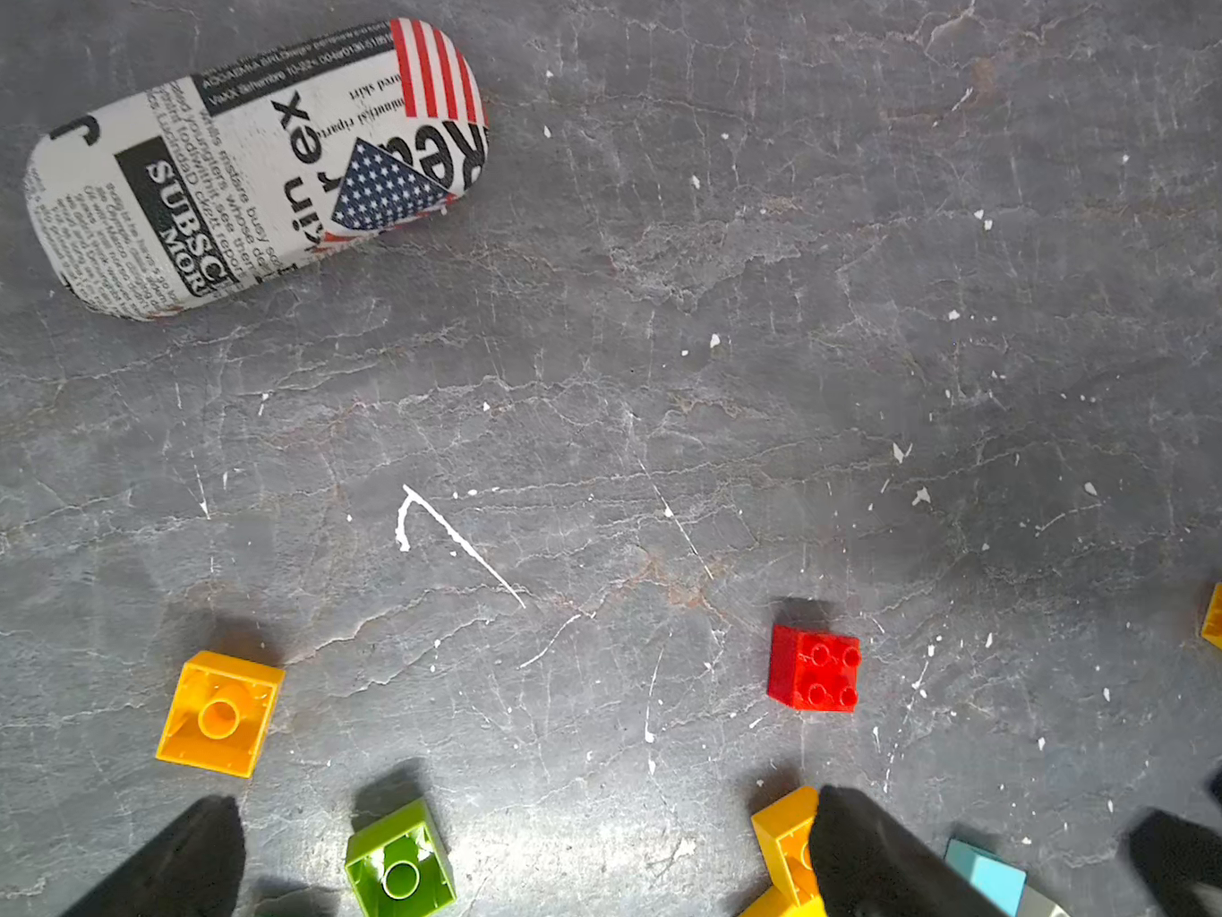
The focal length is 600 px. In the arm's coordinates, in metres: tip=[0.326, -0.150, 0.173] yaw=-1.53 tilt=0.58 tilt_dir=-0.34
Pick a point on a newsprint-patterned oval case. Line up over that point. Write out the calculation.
Newsprint-patterned oval case: at (247, 168)
Where the gripper would land: (440, 652)
Offset right in the image ≈ -0.069 m
Offset up in the image ≈ 0.161 m
Image right, in the arm's axes = (cos(yaw), sin(yaw)) = (cos(-1.53), sin(-1.53)) = (0.041, -0.999)
Image up, in the arm's axes = (-sin(yaw), cos(yaw)) = (0.999, 0.041)
Move = offset right × image right + offset up × image up = -0.069 × (0.041, -0.999) + 0.161 × (0.999, 0.041) = (0.158, 0.076) m
Goal = tip + move = (0.326, -0.150) + (0.158, 0.076) = (0.484, -0.074) m
Distance to move = √(0.158² + 0.076²) = 0.175 m
Lined up before the move (within 0.02 m)? 0.175 ≥ 0.02, so no
